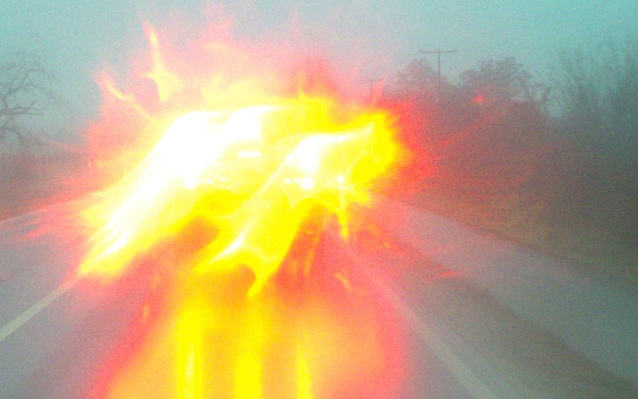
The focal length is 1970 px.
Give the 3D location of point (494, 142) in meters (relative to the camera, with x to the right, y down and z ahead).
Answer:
(4.85, -1.56, 54.78)

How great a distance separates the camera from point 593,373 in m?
14.8

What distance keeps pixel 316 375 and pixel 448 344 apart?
21.7ft

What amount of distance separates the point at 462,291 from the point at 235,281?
2.78 metres

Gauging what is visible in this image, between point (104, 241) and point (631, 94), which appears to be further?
point (631, 94)

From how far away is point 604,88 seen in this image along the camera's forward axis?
38.4m

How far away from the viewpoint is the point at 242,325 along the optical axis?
21883 mm

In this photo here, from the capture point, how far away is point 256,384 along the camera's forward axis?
2176cm

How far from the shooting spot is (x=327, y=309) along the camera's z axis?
21923mm

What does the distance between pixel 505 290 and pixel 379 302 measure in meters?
1.39

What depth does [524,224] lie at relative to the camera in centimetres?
4202

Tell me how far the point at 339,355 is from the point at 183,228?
7.28 ft

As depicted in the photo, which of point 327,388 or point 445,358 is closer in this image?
point 445,358

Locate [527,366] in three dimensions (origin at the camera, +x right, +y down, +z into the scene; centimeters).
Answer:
(155, 124, 1474)

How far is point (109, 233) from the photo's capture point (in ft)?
71.2

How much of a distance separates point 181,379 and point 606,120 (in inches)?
716

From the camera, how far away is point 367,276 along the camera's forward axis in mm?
21963

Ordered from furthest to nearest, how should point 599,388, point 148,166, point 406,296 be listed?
point 148,166 → point 406,296 → point 599,388

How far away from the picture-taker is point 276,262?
862 inches

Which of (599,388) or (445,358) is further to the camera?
(445,358)

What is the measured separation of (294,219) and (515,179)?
1124 inches

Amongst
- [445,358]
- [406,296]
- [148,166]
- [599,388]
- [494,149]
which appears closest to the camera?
[599,388]

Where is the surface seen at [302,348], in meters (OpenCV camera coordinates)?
(-0.18, 1.63, 21.83)
